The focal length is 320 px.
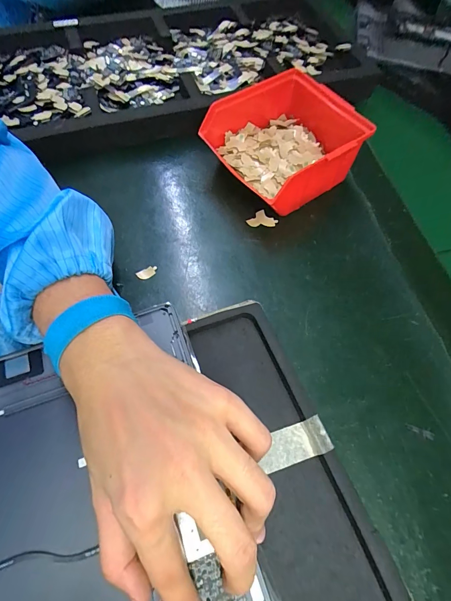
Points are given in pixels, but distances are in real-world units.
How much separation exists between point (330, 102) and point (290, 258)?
0.175 m

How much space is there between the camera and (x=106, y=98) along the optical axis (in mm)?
375

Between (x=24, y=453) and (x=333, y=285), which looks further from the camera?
(x=333, y=285)

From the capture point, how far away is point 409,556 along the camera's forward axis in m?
0.218

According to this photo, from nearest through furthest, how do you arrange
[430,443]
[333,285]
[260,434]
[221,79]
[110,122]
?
[260,434] → [430,443] → [333,285] → [110,122] → [221,79]

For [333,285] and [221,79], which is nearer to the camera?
[333,285]

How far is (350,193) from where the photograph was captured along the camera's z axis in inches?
13.98

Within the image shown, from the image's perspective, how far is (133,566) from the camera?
0.177 m

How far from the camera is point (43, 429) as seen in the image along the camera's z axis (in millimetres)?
222

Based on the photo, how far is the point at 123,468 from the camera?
15.1cm

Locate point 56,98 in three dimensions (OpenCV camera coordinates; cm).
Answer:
(-19.5, -23.3, 36.8)

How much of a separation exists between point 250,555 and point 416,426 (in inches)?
6.89

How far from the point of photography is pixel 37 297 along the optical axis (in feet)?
0.686

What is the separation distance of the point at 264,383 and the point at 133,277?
0.510 ft

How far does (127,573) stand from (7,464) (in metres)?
0.108

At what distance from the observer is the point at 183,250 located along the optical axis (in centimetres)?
31.4

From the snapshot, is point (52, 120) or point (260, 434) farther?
point (52, 120)

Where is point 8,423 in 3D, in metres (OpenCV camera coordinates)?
(-0.152, 0.086, 0.223)

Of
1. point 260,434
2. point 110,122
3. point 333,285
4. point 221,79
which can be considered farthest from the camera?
point 221,79

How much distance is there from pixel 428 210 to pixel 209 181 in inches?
16.62

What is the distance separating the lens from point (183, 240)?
1.052 ft

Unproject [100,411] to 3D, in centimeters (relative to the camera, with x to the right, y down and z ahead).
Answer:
(-6.8, 6.1, 17.4)

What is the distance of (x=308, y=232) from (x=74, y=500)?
29.9 cm
